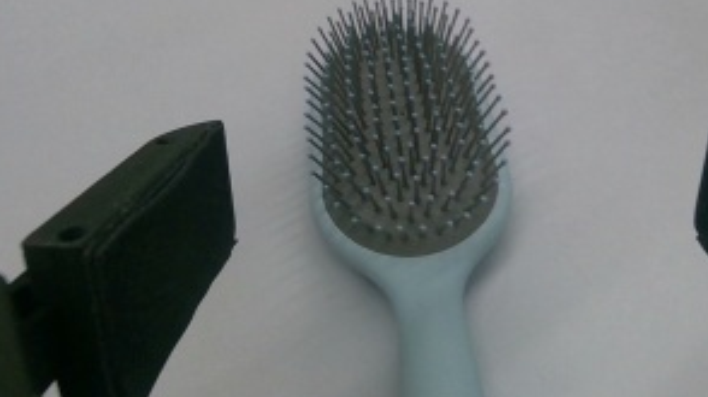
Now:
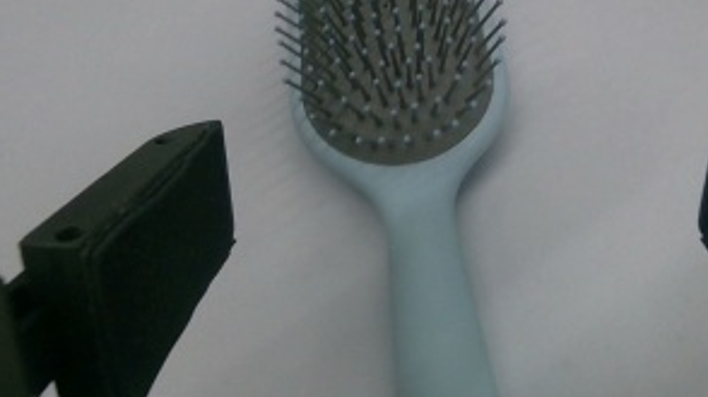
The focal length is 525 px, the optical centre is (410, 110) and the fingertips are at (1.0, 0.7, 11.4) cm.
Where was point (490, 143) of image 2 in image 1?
[495, 239]
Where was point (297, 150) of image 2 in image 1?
[312, 242]
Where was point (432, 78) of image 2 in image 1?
[444, 176]
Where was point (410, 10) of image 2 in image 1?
[425, 116]
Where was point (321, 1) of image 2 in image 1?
[348, 104]
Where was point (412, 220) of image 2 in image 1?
[422, 310]
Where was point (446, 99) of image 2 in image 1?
[457, 196]
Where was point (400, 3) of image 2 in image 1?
[417, 109]
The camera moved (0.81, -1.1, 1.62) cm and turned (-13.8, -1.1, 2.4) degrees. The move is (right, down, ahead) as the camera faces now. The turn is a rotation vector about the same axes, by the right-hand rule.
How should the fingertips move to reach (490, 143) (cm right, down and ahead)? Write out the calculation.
Same point in image 1: (495, 239)
Lens distortion: small
Without the rotation = (495, 239) rotated by (13.8, 1.1, -2.4) degrees = (505, 107)
Shift in y = 107 - 143 = -36 px
Pixels from centre = 107 - 110 = -3 px
Depth = (focal length * move down - pixels from centre * move ahead) / shift = (525 * (-1.1) - (-3) * 1.62) / (-36) = (-577.5 - (-4.86)) / (-36) = -572.64 / (-36) = 15.9 cm
Right of the camera = (x - centre x) * depth / focal length = (490 - 410) * 15.9 / 525 = 2.4 cm
Down from the camera = (y - centre y) * depth / focal length = (143 - 110) * 15.9 / 525 = 1.0 cm
From the fingertips = (right, down, depth) - fingertips = (2.4, 1.0, 15.9) - (1.0, 0.7, 11.4) = (1.4, 0.3, 4.5) cm
If I closed now, would that point be between the fingertips? no
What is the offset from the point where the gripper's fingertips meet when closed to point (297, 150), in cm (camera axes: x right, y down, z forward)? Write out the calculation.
Same point in image 1: (312, 242)
Lens distortion: small
Without the rotation = (312, 242) rotated by (13.8, 1.1, -2.4) degrees = (328, 116)
Shift in y = 116 - 150 = -34 px
Pixels from centre = 116 - 110 = 6 px
Depth = (focal length * move down - pixels from centre * move ahead) / shift = (525 * (-1.1) - 6 * 1.62) / (-34) = (-577.5 - 9.72) / (-34) = -587.22 / (-34) = 17.3 cm
Right of the camera = (x - centre x) * depth / focal length = (297 - 410) * 17.3 / 525 = -3.7 cm
Down from the camera = (y - centre y) * depth / focal length = (150 - 110) * 17.3 / 525 = 1.3 cm
From the fingertips = (right, down, depth) - fingertips = (-3.7, 1.3, 17.3) - (1.0, 0.7, 11.4) = (-4.7, 0.6, 5.9) cm
If I closed now, would that point be between the fingertips? no
